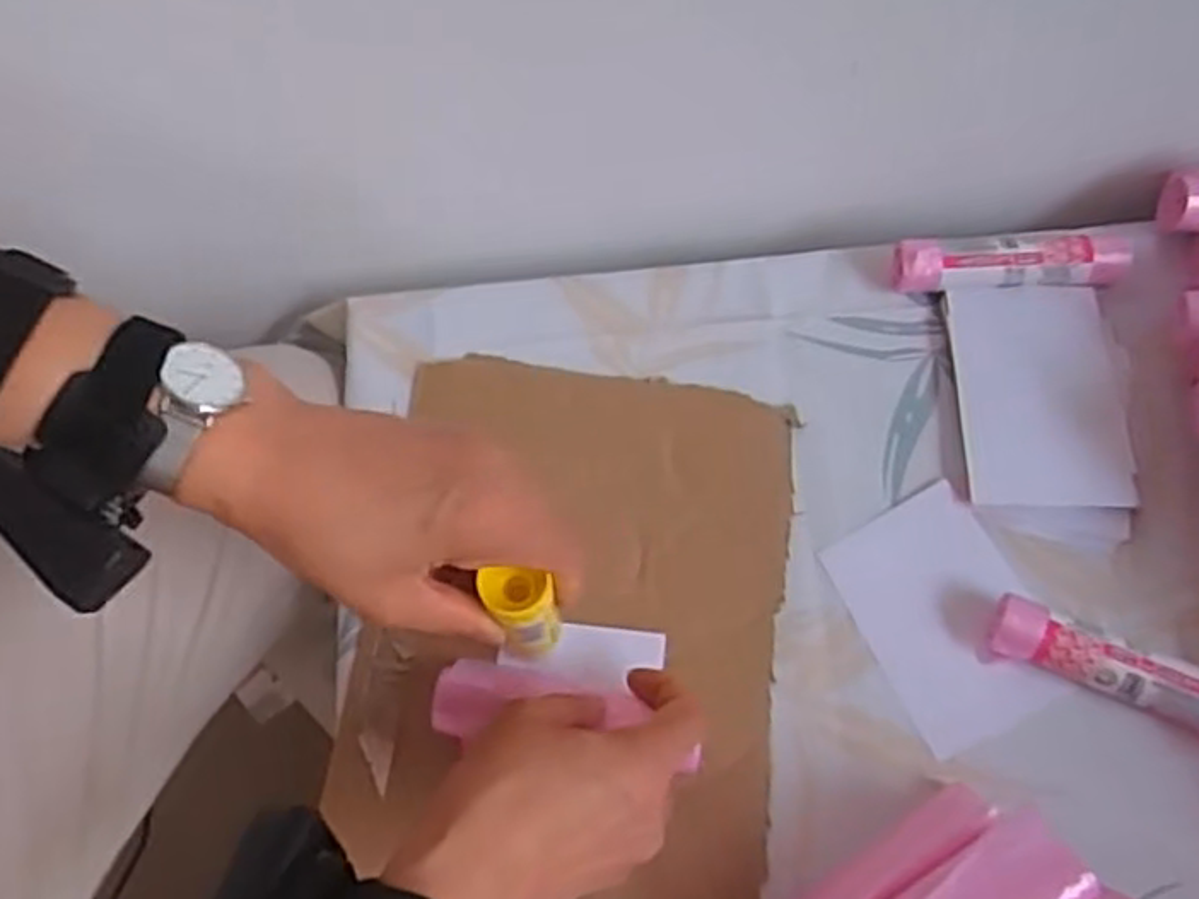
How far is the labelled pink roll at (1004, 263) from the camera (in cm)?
57.5
